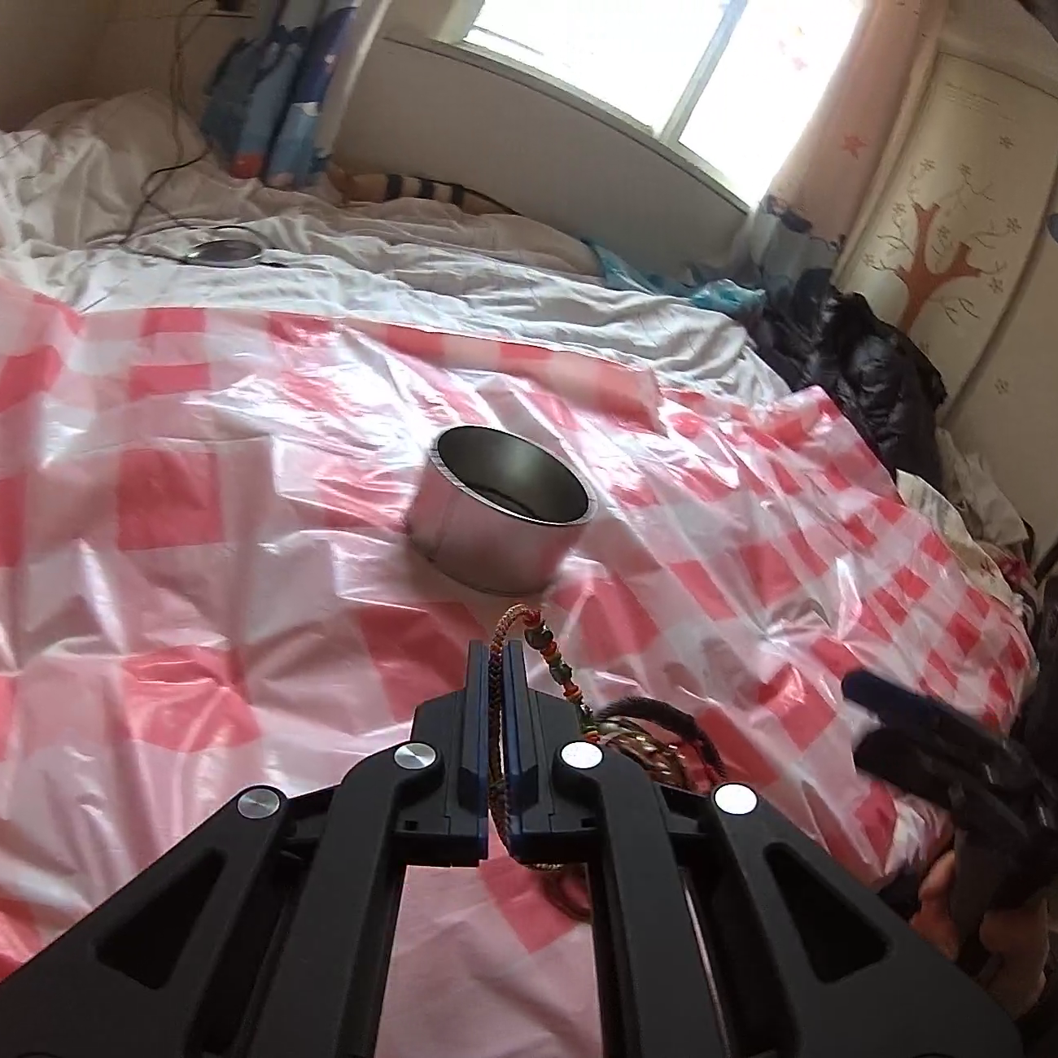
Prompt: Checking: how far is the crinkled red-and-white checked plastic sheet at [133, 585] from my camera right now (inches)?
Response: 7.3 inches

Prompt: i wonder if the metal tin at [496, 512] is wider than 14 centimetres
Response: No

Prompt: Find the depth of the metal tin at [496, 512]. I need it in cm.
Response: 23.9 centimetres

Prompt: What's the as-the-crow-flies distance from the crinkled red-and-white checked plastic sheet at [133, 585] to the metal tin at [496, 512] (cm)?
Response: 17.5 centimetres

